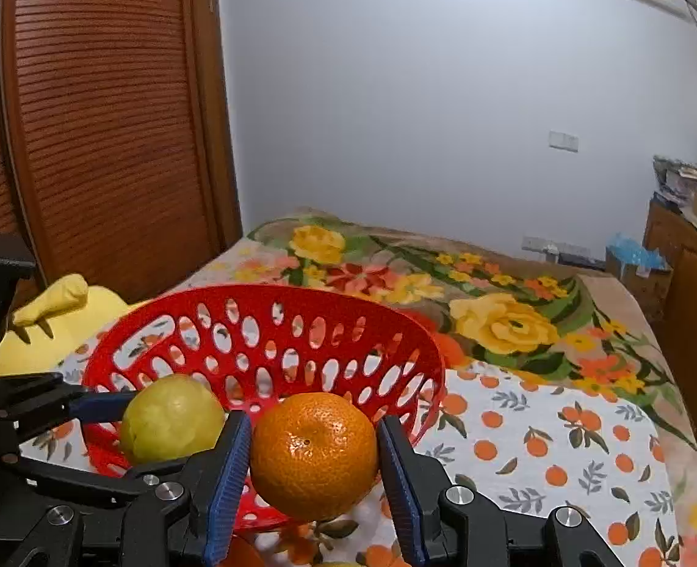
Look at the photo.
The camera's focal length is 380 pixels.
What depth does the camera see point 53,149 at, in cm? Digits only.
66.7
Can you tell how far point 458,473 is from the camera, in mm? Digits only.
253
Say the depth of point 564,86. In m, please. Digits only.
1.529
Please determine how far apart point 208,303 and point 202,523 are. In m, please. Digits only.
0.275
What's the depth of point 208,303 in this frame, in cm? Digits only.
31.9
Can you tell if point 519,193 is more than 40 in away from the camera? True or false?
True
